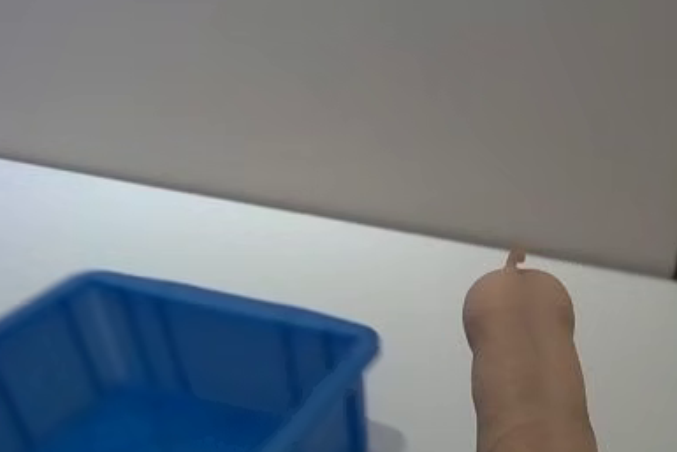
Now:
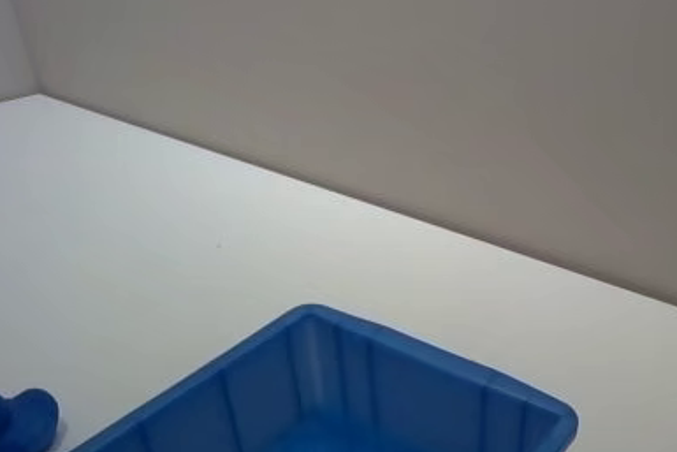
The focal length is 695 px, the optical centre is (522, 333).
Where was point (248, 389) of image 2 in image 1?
[24, 365]
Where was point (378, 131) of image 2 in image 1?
[172, 109]
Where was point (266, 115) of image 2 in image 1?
[45, 106]
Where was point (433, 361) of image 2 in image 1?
[227, 307]
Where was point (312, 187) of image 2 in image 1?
[109, 178]
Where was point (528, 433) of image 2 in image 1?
[334, 364]
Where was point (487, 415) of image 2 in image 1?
[292, 354]
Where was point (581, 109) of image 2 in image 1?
[373, 62]
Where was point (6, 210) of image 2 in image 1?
out of view
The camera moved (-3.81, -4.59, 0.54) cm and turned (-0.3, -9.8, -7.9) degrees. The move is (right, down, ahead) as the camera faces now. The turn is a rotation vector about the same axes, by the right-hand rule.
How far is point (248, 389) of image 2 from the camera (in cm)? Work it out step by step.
Same point in image 1: (24, 365)
Lens distortion: too large to triangulate
Depth by eye ≈ 36.8 cm
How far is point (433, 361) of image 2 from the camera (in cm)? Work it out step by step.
Same point in image 1: (227, 307)
Lens distortion: small
Without the rotation = (227, 307) rotated by (0.3, 9.8, 7.9) degrees = (365, 275)
Shift in y = 275 - 361 = -86 px
Pixels from centre = 275 - 333 = -58 px
Depth = (focal length · move down - pixels from centre · move ahead) / shift = (695 · (-4.59) - (-58) · 0.54) / (-86) = (-3190.05 - (-31.32)) / (-86) = -3158.73 / (-86) = 36.7 cm
